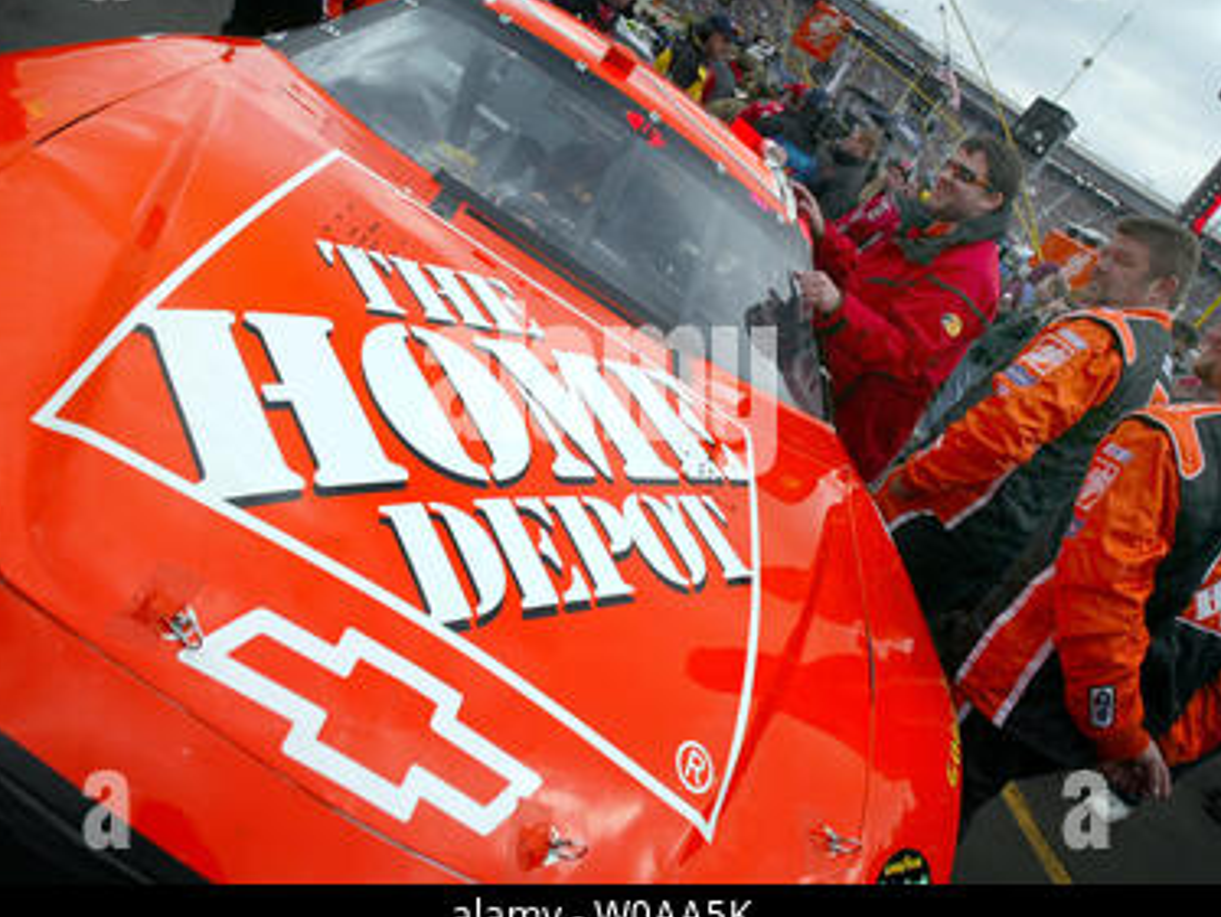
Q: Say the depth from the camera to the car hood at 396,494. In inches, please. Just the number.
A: 49.4
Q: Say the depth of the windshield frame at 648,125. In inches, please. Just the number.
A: 88.7
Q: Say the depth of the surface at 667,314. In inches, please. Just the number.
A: 79.3
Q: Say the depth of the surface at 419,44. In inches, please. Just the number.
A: 83.5
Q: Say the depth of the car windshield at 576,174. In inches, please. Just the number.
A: 82.3
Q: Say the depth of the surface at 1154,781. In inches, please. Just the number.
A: 75.6
